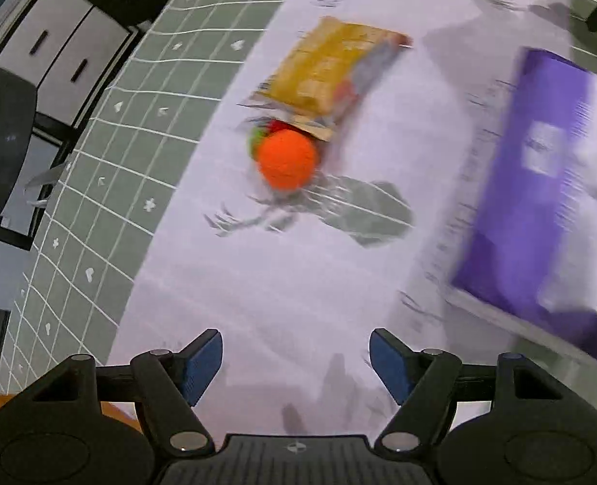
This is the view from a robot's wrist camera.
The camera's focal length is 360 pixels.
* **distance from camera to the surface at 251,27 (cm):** 32.9
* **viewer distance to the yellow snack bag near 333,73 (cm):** 23.0
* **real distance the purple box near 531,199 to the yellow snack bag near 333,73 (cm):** 16.2
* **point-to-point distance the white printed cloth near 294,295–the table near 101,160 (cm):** 28.9
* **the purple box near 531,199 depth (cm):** 12.3
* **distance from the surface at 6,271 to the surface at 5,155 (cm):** 127.2
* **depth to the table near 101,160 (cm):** 36.6
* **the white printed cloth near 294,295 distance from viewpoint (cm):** 24.0
